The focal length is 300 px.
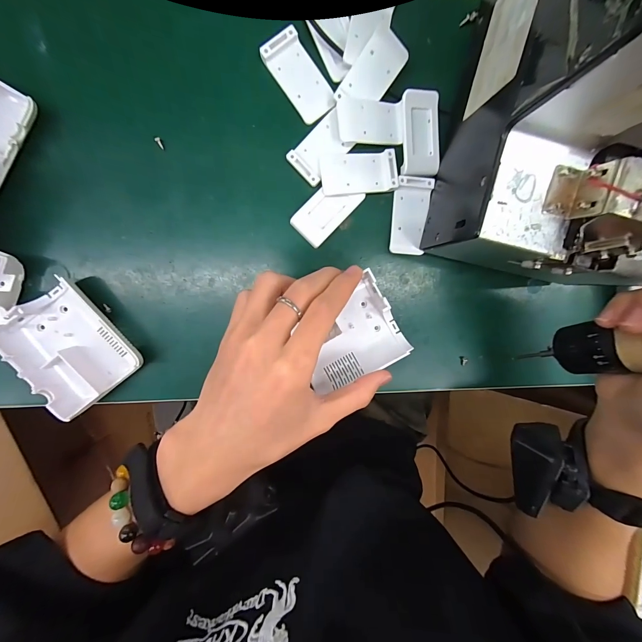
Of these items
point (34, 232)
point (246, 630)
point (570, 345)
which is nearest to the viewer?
point (246, 630)

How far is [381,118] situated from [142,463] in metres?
0.282

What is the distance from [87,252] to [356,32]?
0.796ft

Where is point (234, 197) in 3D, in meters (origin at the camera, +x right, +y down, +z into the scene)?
(-0.063, -0.090, 0.221)

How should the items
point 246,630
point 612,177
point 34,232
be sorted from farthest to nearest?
1. point 34,232
2. point 246,630
3. point 612,177

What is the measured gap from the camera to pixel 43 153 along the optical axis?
0.210 metres

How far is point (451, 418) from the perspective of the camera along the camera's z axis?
1.328ft

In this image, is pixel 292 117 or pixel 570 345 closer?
pixel 570 345

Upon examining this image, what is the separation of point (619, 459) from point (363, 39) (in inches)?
12.36

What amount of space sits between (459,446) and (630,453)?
23.7 centimetres

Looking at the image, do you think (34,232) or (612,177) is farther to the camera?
(34,232)

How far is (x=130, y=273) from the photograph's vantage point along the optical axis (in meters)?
0.221

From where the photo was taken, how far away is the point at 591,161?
6.16 inches

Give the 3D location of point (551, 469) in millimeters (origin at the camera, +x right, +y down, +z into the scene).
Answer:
(153, 99, 200)

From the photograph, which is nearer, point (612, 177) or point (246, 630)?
point (612, 177)

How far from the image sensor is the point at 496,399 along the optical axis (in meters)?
0.359

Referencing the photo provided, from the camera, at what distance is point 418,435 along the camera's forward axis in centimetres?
43.9

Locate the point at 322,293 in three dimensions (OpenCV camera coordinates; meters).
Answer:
(0.001, -0.017, 0.187)

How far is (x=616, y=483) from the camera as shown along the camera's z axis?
192 millimetres

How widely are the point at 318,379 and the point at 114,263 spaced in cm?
17.2

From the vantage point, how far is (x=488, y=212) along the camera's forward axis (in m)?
0.158

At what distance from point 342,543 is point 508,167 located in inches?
10.64

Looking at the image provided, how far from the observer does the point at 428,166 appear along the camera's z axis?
0.223 metres
